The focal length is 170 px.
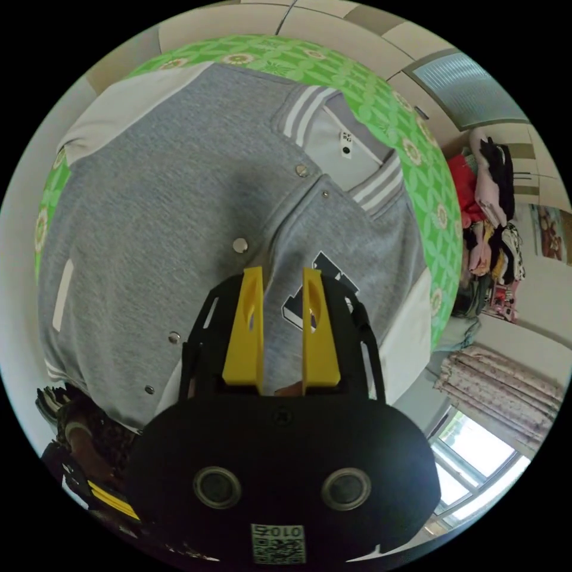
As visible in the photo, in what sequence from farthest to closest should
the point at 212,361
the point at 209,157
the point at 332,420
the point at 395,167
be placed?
the point at 395,167, the point at 209,157, the point at 212,361, the point at 332,420

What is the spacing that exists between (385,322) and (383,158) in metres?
0.296

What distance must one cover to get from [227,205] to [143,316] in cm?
16.8

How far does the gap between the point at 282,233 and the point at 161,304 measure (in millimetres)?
169

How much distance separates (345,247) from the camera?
0.219 meters

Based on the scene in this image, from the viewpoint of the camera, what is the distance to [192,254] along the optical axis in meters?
0.168

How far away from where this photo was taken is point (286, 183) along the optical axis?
17.9cm

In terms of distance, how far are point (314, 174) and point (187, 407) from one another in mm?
252

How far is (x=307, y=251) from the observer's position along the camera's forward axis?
0.205 meters

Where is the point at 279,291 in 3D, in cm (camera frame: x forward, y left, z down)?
(20.4, 0.8, 0.0)

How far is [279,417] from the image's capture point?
46 millimetres

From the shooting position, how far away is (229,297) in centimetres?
9.3

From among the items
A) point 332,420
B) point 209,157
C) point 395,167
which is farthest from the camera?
point 395,167

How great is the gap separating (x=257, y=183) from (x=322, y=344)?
0.186 metres

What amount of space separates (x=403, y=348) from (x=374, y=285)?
0.642 feet

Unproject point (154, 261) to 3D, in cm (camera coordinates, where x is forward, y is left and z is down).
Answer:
(15.5, 15.3, -3.5)

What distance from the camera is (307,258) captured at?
0.207 meters

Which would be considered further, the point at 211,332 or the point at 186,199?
the point at 186,199

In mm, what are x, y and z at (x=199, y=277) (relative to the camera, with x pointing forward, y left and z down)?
(175, 99, -15)

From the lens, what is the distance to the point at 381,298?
260 mm

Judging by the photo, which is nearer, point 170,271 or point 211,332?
point 211,332

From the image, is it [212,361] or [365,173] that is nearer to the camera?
[212,361]

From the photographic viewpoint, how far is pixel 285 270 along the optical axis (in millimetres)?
201
